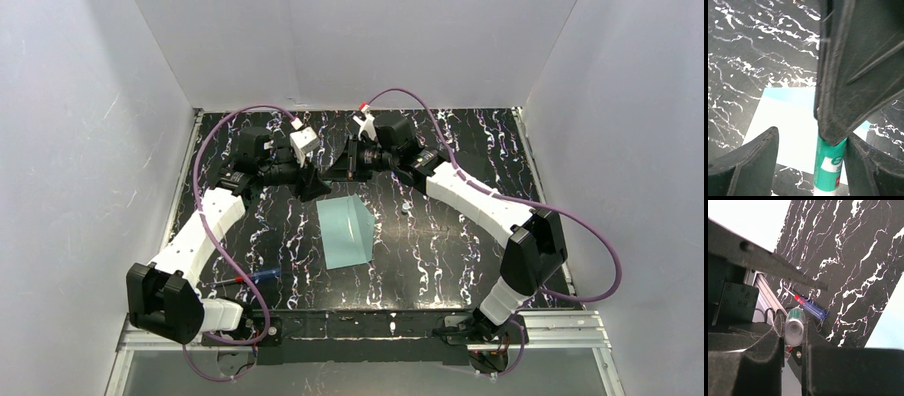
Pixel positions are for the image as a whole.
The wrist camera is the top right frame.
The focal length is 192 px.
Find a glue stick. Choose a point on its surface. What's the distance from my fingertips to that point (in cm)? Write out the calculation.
Where the fingertips would meet: pixel (809, 130), depth ≈ 14.9 cm
Glue stick: pixel (829, 170), depth ≈ 12.3 cm
Forward = object depth - fingertip depth = 12.3 - 14.9 = -2.6 cm
Right of the fingertips ≈ 1.4 cm
Down from the fingertips ≈ 2.2 cm
Distance = √(forward² + right² + down²) = √((-2.6)² + 1.4² + 2.2²) = 3.7 cm
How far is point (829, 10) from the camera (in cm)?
9.6
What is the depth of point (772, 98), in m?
0.368
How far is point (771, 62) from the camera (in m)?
0.389
